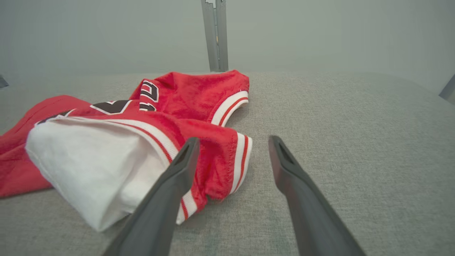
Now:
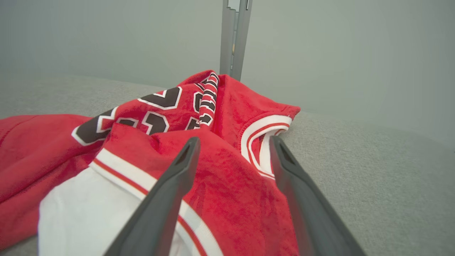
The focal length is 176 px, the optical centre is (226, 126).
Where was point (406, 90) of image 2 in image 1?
[377, 39]
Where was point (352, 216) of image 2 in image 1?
[313, 108]
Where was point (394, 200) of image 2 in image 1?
[348, 98]
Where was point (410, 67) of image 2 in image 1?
[374, 17]
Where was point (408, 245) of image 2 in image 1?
[356, 118]
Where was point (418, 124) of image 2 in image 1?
[397, 70]
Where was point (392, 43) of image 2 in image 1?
out of view
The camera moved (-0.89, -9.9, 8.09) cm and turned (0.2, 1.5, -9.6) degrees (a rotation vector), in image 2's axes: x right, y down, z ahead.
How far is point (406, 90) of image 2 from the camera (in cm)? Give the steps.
Match in image 1: (377, 39)
Lens distortion: too large to triangulate
Depth by eye ≈ 52.4 cm
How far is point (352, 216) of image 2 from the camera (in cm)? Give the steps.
Match in image 1: (313, 108)
Lens distortion: small
Corrected for the turn = (313, 108) rotated by (-0.2, -1.5, 9.6) degrees = (309, 123)
Parallax in y = 123 - 216 = -93 px
Pixels from centre = 123 - 126 = -3 px
Depth = (focal length × move down - pixels from centre × move ahead) / parallax = (176 × (-9.9) - (-3) × 8.09) / (-93) = (-1742.4 - (-24.27)) / (-93) = -1718.13 / (-93) = 18.5 cm
